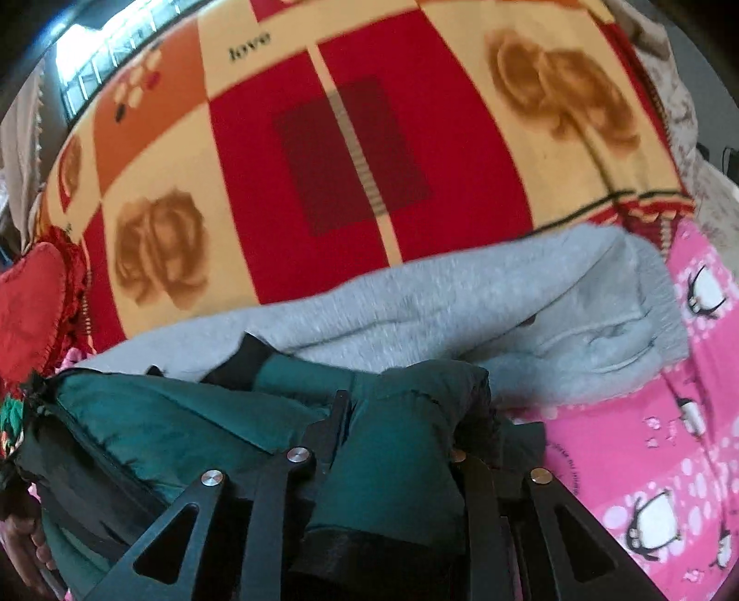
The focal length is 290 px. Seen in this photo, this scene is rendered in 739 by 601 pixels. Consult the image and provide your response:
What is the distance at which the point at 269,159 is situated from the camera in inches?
9.16

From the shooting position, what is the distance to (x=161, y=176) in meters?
0.243

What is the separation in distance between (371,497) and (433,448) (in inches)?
0.99

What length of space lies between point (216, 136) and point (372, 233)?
0.696ft

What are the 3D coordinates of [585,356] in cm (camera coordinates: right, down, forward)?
(15.7, 2.1, 16.6)

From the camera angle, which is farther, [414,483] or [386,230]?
[386,230]

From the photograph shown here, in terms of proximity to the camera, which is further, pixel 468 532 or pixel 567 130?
pixel 567 130

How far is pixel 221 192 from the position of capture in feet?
0.806

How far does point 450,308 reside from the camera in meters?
0.202

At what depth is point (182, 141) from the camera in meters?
0.228

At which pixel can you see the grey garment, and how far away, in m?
[485,305], 0.191 m

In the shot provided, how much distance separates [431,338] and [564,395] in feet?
0.347

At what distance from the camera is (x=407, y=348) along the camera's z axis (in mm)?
201

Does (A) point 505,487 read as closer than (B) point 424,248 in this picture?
Yes

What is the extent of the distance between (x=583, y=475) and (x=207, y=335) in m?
0.342

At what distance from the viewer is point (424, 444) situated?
0.077 meters

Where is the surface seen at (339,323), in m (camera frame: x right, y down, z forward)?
(-0.025, -0.003, 0.220)

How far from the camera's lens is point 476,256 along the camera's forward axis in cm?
21.8
